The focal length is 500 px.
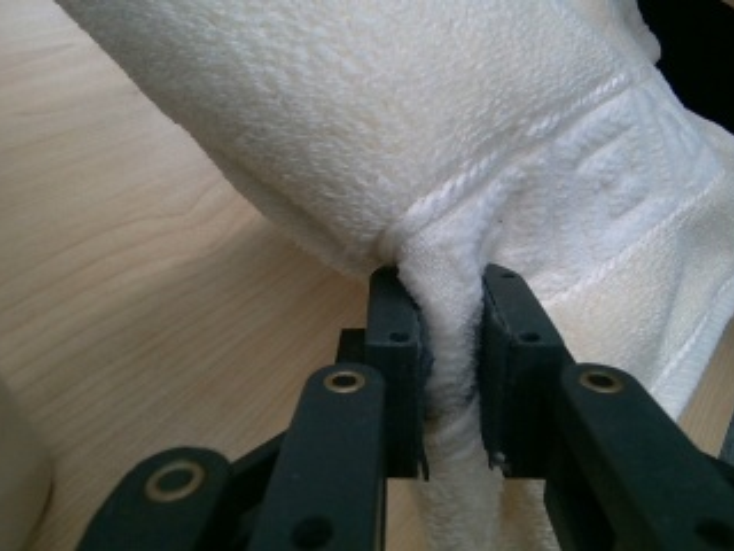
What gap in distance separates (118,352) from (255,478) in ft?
0.49

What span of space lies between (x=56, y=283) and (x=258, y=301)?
0.266 ft

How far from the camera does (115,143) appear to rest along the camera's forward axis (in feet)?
0.87

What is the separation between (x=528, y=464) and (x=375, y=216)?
2.04 inches

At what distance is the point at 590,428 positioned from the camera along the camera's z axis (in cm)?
6.0

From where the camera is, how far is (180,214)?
24.2cm

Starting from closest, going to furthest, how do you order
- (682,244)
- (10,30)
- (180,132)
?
(682,244) → (180,132) → (10,30)

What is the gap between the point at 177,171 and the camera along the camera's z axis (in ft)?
0.85

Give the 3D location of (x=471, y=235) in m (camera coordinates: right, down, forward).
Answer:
(0.021, -0.008, 0.098)

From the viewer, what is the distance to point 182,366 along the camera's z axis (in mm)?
195

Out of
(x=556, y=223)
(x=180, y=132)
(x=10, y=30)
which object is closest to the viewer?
(x=556, y=223)

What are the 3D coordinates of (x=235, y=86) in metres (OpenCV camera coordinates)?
(-0.023, -0.034, 0.089)

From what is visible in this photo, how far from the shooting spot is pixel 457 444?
0.293 feet

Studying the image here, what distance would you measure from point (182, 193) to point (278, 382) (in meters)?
0.11

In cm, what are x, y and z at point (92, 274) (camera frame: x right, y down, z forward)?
(-11.5, 0.0, 21.4)

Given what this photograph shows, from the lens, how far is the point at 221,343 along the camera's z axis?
20.3cm

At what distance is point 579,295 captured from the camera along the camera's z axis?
0.12 metres

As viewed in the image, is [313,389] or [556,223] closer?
[313,389]

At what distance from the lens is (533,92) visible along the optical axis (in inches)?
4.50

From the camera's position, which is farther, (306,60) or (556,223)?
(556,223)

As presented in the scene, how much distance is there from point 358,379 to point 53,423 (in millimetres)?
153

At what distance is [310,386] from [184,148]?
0.772 ft

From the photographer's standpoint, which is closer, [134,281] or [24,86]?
[134,281]
